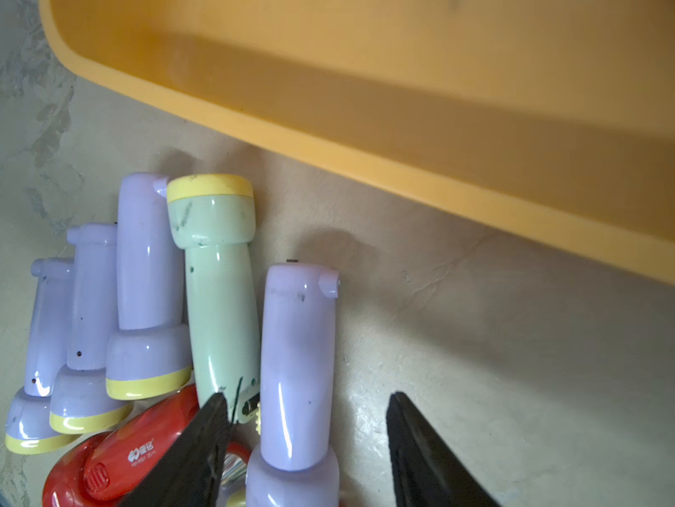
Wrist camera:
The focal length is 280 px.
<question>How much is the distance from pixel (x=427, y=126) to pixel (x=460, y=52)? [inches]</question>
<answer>1.4 inches.</answer>
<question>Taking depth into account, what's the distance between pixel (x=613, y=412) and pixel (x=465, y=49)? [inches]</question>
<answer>6.5 inches.</answer>
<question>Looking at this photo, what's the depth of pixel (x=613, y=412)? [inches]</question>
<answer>5.3 inches.</answer>
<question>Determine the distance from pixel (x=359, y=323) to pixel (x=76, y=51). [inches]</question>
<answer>7.2 inches.</answer>
